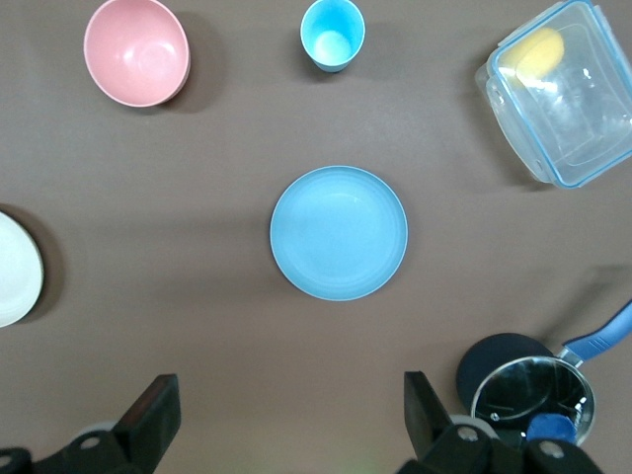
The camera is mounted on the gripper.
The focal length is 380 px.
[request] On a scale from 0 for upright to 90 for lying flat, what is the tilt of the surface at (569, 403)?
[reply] 72 degrees
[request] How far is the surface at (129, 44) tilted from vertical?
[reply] 62 degrees
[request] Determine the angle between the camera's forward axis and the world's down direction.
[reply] 10 degrees
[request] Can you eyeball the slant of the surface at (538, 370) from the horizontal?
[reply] 21 degrees
